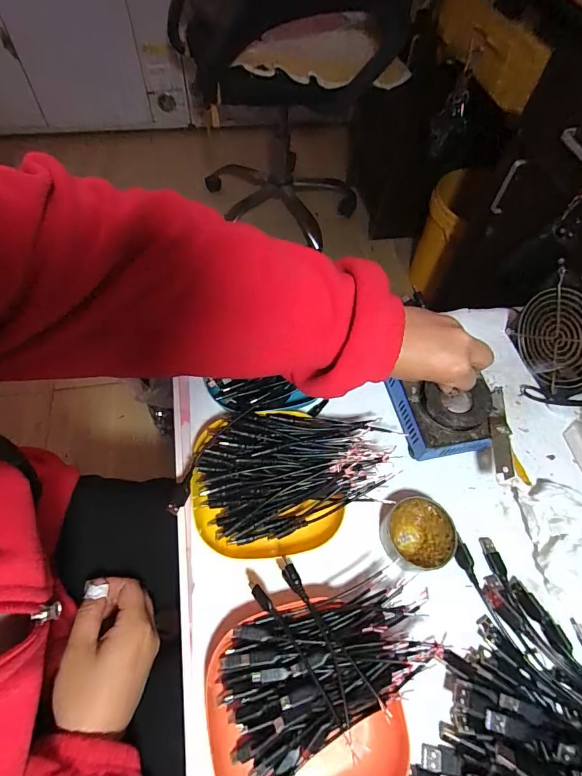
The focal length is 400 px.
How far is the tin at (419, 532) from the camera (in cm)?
38.3
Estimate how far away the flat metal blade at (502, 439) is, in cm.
40.9
